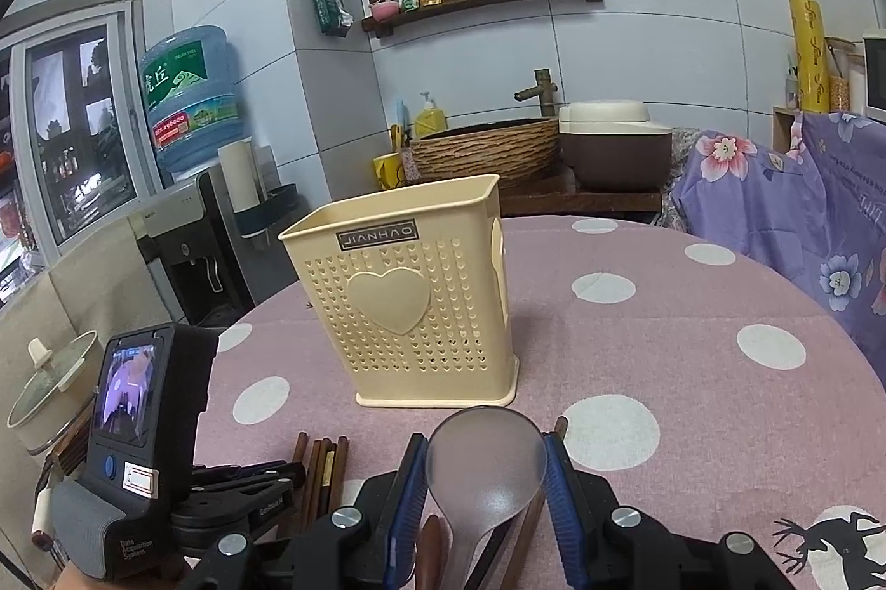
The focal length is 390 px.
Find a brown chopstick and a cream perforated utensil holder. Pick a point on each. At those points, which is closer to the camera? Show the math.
Brown chopstick: at (535, 515), depth ≈ 20.9 cm
Cream perforated utensil holder: at (401, 274), depth ≈ 23.1 cm
Depths: 20.9 < 23.1
Closer to the camera: brown chopstick
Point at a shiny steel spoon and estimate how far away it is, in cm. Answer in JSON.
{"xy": [486, 455], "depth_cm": 10.7}
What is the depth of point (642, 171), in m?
0.664
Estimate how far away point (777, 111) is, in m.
0.789
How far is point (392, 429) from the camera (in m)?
0.288
